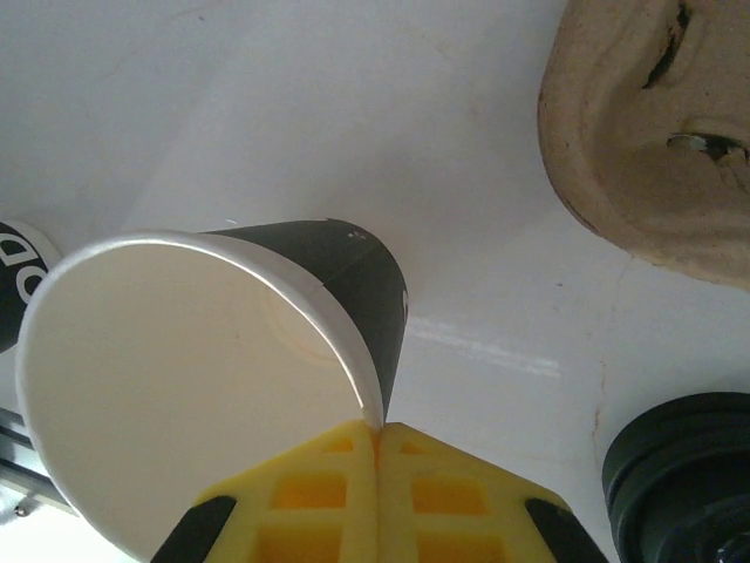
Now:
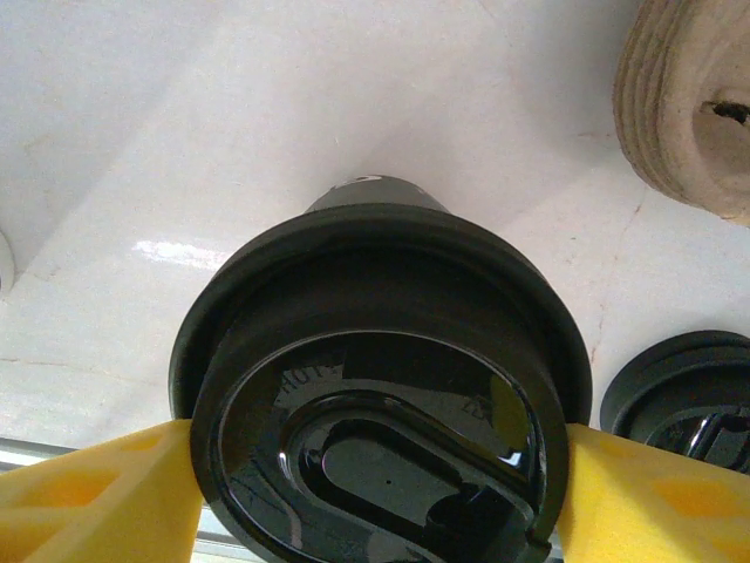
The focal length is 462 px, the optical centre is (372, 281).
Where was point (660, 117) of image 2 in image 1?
[554, 154]
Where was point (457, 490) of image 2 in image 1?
moved
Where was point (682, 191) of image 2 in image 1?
[599, 233]
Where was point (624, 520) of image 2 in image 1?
on the gripper
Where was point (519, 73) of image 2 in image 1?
[483, 114]
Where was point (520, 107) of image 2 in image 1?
[487, 147]
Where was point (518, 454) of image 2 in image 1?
moved
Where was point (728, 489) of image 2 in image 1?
on the gripper
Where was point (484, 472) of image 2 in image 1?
moved
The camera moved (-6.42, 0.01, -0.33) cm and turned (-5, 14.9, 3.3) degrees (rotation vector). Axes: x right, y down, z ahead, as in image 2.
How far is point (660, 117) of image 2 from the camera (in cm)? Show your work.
In image 1: (554, 154)
Lens distortion: small
With the camera's turn undone = (554, 154) rotated by (5, -14.9, -3.3) degrees = (420, 112)
Parallax in x = 420 - 660 = -240 px
Pixels from centre = 420 - 372 = 48 px
Depth = (focal length × move right - pixels from centre × move ahead) / parallax = (462 × (-6.42) - 48 × (-0.33)) / (-240) = (-2966.04 - (-15.84)) / (-240) = -2950.2 / (-240) = 12.3 cm
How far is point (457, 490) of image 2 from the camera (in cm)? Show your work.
In image 1: it moved, so can't triangulate
Depth ≈ 8.6 cm
